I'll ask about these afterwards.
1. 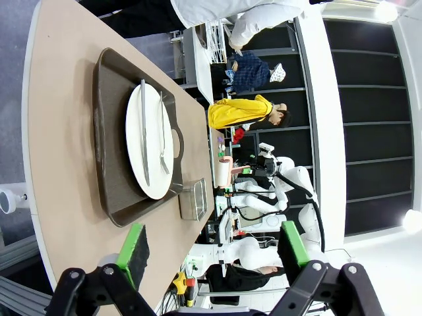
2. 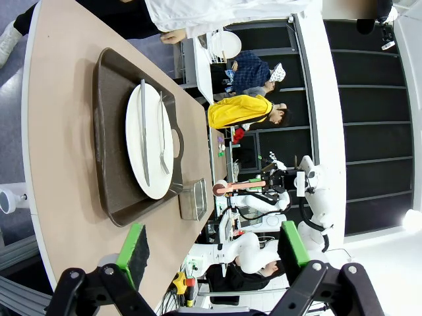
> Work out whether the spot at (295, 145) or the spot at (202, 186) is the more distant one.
the spot at (295, 145)
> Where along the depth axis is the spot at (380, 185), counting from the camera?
4.046 meters
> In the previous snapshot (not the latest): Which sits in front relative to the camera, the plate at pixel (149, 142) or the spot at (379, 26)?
the plate at pixel (149, 142)
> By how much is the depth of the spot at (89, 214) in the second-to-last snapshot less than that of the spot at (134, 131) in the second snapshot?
0.136 meters
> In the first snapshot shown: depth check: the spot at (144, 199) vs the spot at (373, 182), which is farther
the spot at (373, 182)
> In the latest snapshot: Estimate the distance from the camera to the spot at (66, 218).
0.258 meters
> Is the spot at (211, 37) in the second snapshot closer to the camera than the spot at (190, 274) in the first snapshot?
no
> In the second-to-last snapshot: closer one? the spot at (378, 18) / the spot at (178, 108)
the spot at (178, 108)
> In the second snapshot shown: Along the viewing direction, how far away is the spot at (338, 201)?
4.229 meters
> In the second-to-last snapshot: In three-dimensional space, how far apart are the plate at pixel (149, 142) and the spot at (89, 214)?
0.242 meters
